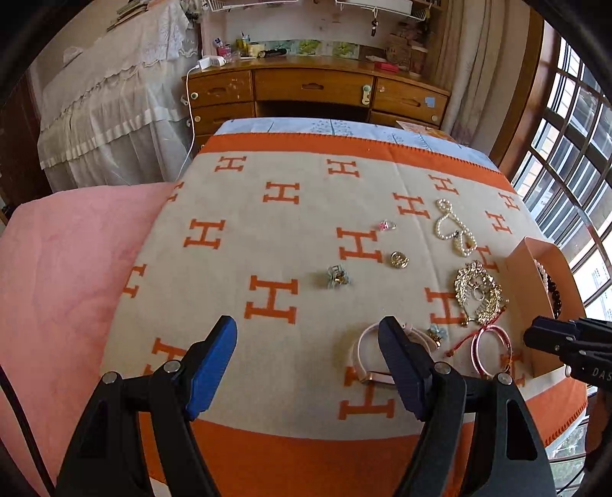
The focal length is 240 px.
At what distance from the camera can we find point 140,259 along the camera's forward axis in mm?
231

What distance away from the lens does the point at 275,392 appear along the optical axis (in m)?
0.163

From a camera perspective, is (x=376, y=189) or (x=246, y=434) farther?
(x=376, y=189)

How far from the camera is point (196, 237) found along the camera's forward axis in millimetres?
250

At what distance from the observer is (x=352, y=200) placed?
0.950 feet

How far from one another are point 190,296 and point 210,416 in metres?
0.114

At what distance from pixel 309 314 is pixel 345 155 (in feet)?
0.898

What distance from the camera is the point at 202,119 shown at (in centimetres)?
89.1

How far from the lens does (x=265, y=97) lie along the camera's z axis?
0.826 meters

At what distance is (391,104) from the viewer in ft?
2.569

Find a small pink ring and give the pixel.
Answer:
(386, 226)

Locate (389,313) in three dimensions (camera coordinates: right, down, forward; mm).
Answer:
(78, 50, 202)

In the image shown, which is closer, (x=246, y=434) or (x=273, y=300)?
(x=246, y=434)

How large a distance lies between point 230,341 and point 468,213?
357 millimetres

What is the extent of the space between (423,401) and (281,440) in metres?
0.133

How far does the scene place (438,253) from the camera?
0.798 ft

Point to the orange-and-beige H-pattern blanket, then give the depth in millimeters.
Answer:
(275, 237), 251 millimeters

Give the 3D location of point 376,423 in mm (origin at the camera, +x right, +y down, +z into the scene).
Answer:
(57, 129, 147)

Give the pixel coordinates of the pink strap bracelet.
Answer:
(363, 344)

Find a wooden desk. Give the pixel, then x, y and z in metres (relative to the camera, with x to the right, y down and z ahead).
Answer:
(314,91), at (0.040, -0.693, 0.791)

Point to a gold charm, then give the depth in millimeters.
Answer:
(399, 260), 235 millimeters

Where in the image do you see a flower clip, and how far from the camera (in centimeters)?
(337,276), 21.6 centimeters

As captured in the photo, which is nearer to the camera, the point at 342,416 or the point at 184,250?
the point at 342,416
